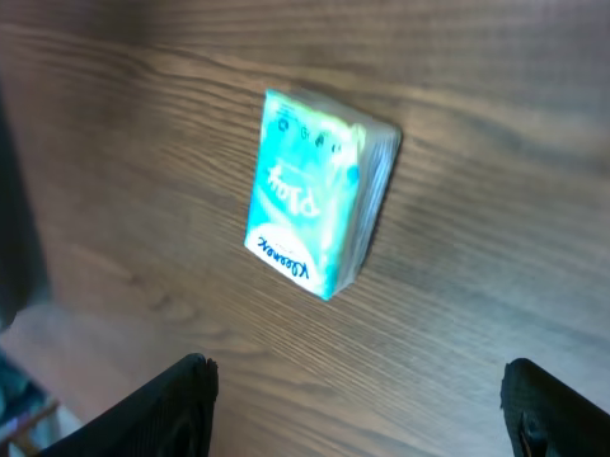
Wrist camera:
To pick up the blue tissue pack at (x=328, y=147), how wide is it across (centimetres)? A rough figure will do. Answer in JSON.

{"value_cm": 5}

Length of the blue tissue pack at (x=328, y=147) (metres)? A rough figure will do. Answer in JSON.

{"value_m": 0.07}

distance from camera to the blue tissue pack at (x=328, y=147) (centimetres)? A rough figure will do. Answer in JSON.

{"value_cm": 15}

